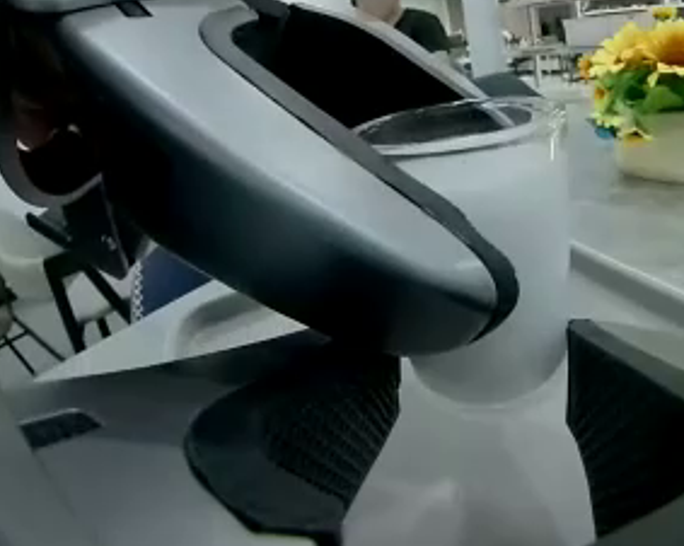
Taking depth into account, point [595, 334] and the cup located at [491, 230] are 31 mm apart.
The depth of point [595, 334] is 62 mm.
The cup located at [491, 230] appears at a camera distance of 58 mm.
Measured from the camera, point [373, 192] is 77 mm away.
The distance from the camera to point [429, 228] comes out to 76 mm.
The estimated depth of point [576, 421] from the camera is 70 mm.
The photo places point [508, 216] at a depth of 57 mm.
